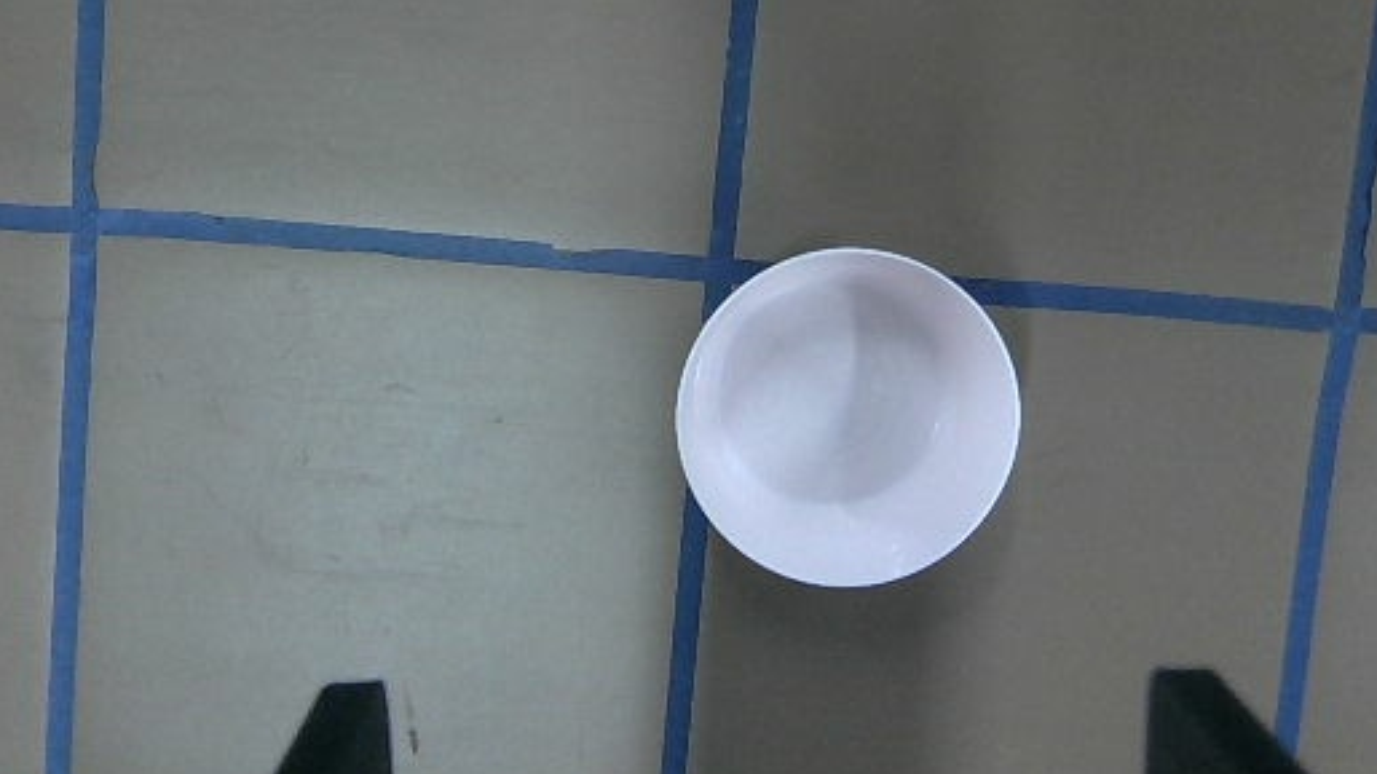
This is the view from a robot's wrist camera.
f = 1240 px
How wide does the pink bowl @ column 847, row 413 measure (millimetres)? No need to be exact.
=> 121 mm
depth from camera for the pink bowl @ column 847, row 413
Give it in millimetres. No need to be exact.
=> 473 mm
